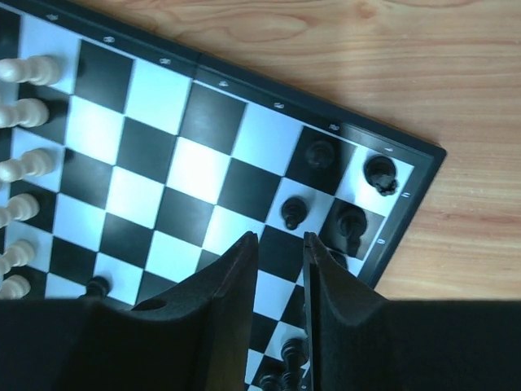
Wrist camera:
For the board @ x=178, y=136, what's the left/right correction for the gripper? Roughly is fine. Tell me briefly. Should be 59mm to the left.
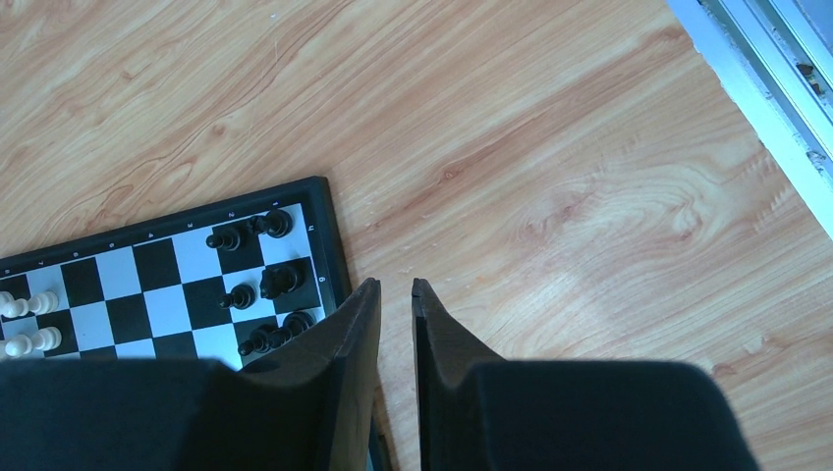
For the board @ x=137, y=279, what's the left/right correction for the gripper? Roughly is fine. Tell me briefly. Should be 182mm to the left.
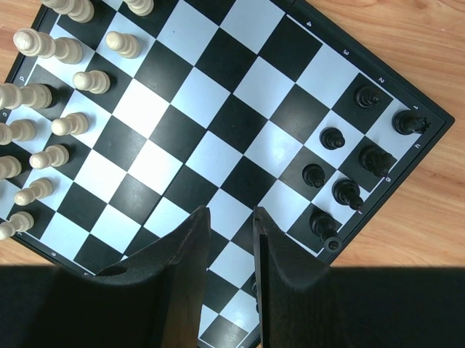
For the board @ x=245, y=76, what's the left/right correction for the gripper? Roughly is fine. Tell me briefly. Should be 7mm to the right.
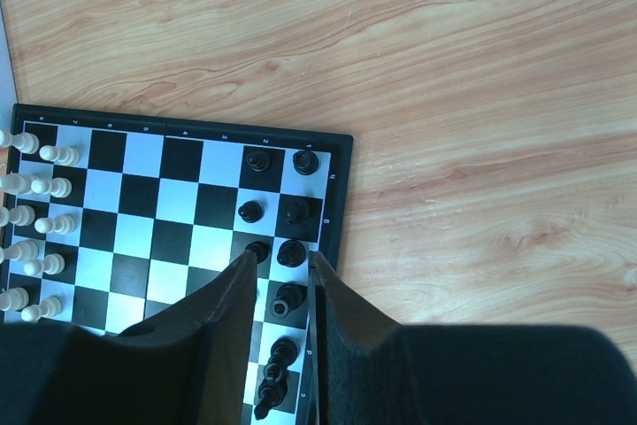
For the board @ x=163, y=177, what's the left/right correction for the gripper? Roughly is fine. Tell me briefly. Should be 97mm to the left.
